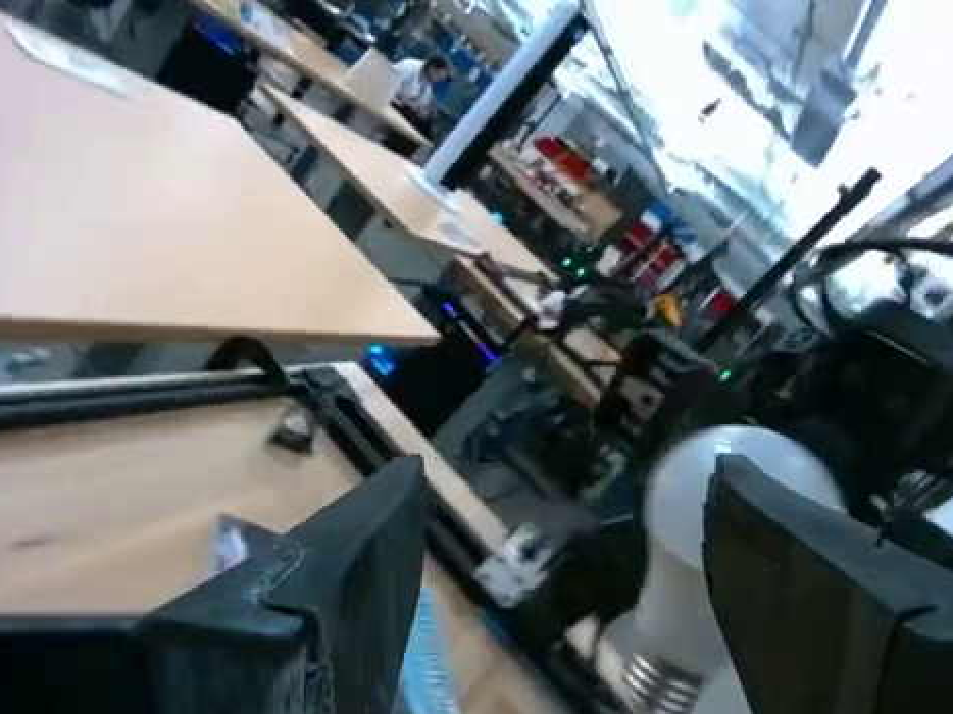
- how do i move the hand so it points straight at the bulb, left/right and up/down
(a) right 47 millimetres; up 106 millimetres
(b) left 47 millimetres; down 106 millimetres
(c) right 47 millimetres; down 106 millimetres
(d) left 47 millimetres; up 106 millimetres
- c
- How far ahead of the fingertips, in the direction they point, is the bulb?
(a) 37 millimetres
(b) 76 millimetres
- b
